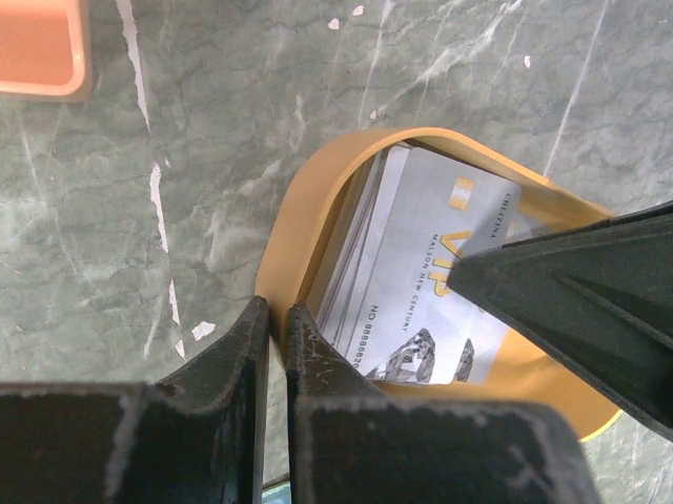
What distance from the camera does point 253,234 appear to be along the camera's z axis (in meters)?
0.168

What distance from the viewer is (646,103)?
0.798 feet

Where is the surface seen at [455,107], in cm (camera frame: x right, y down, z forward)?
(4.9, -6.0, 19.3)

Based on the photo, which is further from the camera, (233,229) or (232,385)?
(233,229)

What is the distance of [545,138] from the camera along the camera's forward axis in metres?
0.219

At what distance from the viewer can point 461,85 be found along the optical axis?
19.2 cm

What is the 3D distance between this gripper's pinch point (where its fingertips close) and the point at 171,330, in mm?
47

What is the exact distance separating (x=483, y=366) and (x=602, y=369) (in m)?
0.055

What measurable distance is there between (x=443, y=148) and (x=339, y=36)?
2.22 inches

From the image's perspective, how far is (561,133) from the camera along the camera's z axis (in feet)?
0.732

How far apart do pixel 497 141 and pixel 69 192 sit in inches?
6.84

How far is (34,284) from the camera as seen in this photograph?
0.140m

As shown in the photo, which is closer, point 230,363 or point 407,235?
point 230,363

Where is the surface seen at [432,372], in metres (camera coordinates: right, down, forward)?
(0.038, 0.048, 0.182)

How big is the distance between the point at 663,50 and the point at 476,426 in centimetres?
27.9

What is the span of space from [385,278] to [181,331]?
7.8 centimetres

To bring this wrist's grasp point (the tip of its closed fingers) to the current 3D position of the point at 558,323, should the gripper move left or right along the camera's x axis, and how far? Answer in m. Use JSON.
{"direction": "right", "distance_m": 0.091}

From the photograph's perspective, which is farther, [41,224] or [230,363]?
[41,224]

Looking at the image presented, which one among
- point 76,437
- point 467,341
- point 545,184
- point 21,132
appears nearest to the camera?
point 76,437

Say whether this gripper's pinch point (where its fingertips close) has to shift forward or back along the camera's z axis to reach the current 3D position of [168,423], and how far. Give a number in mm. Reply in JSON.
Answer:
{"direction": "back", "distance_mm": 112}

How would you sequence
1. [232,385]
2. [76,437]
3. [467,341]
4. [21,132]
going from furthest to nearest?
[467,341], [21,132], [232,385], [76,437]

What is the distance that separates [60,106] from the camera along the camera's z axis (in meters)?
0.131

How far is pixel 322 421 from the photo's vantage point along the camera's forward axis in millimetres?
32

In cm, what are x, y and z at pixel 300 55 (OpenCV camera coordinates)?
(-1.3, -6.9, 15.9)

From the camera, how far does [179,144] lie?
0.489 ft

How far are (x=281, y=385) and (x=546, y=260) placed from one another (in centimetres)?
11.1

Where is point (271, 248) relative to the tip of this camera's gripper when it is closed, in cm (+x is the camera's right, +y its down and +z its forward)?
(-0.4, -2.0, 0.1)
